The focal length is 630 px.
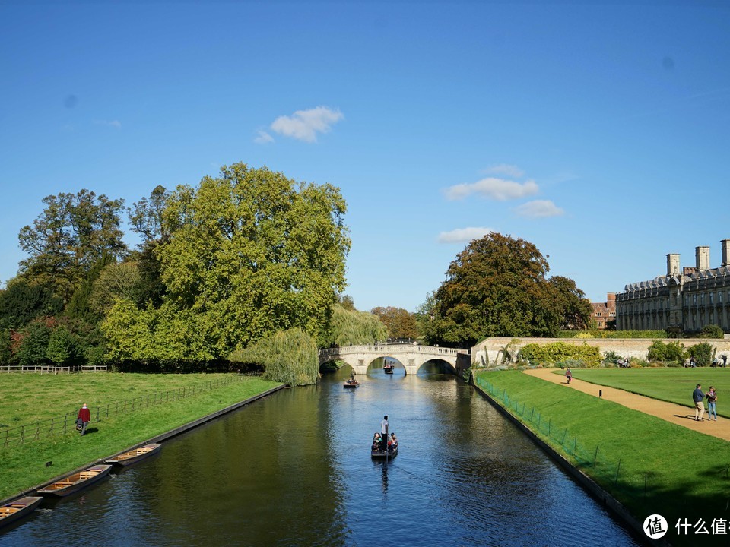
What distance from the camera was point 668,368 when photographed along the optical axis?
243 ft

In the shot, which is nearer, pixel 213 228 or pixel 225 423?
pixel 225 423

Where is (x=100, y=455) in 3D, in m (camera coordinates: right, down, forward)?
(-13.08, 9.01, 31.23)

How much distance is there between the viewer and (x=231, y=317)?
6599 centimetres

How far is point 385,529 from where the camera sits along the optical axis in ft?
74.7

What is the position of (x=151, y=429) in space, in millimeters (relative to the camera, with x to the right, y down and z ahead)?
(-12896, 9443, 38155)

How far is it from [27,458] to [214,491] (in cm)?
921

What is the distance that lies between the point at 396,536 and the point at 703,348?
68785mm

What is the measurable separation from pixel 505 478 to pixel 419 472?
4.14 m

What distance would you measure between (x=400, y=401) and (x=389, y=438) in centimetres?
2422

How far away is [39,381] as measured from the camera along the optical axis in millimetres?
62404

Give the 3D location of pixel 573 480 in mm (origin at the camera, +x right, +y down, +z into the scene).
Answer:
(9495, 9430, 28829)

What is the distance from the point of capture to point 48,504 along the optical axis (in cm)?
2453

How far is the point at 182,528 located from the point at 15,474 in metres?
9.35

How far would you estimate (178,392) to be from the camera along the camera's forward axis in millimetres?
51924

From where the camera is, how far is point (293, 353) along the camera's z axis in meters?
66.0

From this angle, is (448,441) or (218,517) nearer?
(218,517)

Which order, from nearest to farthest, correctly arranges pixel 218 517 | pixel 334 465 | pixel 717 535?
pixel 717 535 < pixel 218 517 < pixel 334 465

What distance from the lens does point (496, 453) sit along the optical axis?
34.4 meters

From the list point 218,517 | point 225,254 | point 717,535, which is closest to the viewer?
point 717,535

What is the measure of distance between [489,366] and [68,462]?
191ft

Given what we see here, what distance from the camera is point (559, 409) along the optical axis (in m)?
43.4

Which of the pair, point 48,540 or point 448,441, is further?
point 448,441
